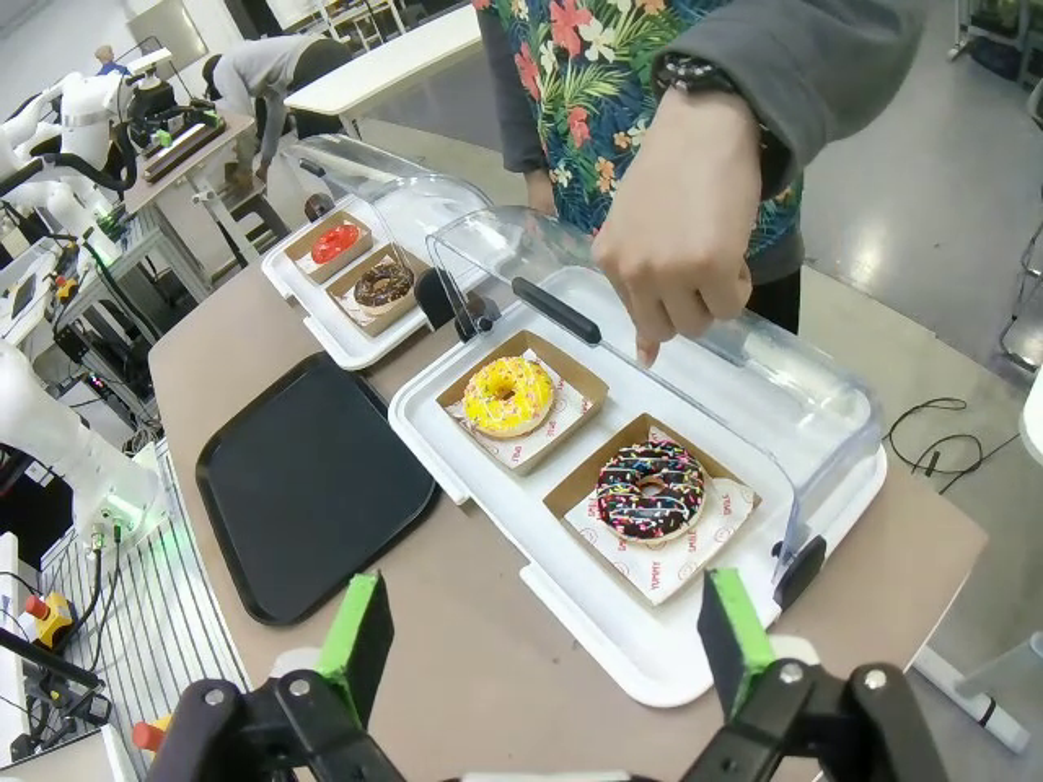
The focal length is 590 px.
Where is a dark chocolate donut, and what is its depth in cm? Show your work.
Position in the image: (636, 514)
Edges: (597, 490), (703, 490)
Size in the image = 703 - 597 = 106 px
Physical size ≈ 8.7 cm
Depth = focal length * physical size / size in the image = 590 * 8.7 / 106 = 48.4 cm
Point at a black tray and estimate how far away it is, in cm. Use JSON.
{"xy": [310, 481], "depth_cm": 66.2}
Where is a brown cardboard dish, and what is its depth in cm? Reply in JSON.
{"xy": [571, 370], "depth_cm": 57.7}
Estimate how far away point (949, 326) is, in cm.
140.9
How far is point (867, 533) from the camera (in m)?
0.40
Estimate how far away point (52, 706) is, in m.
0.58
